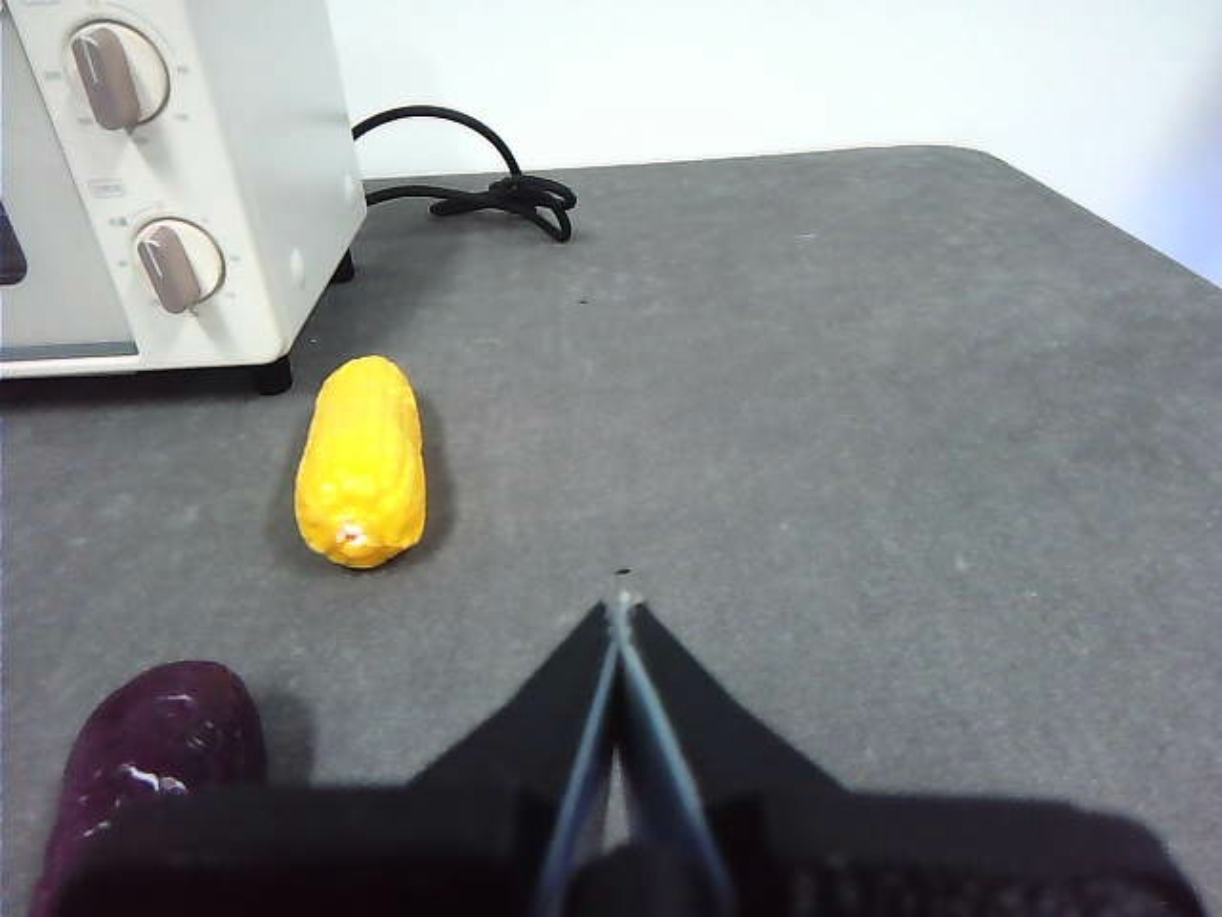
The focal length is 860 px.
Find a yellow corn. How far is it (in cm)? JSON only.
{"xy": [361, 467], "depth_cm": 30.5}
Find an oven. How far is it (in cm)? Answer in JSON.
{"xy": [170, 184], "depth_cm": 34.8}
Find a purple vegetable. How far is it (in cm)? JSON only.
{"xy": [151, 744], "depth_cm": 20.4}
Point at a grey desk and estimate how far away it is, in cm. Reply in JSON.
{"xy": [860, 381], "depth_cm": 42.9}
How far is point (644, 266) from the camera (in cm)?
56.4
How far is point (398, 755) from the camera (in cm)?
25.1
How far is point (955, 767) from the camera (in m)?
0.24
